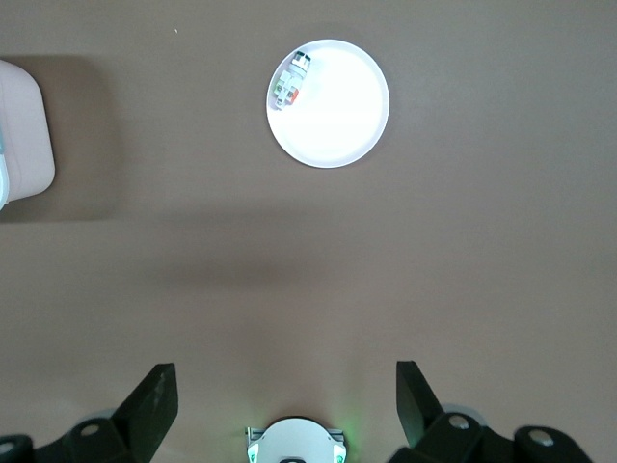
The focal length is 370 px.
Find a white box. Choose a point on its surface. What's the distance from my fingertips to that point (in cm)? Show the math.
Where the fingertips would meet: at (286, 368), depth: about 16.4 cm
White box: at (26, 163), depth: about 52.5 cm
Forward = object depth - fingertip depth = 52.5 - 16.4 = 36.1 cm
Right of the fingertips: about -39.3 cm
Down from the fingertips: about -15.9 cm
Total distance = sqrt(forward^2 + right^2 + down^2) = sqrt(36.1^2 + (-39.3)^2 + (-15.9)^2) = 55.7 cm
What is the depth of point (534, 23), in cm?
54.5
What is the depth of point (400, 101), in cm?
57.5
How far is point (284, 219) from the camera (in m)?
0.620
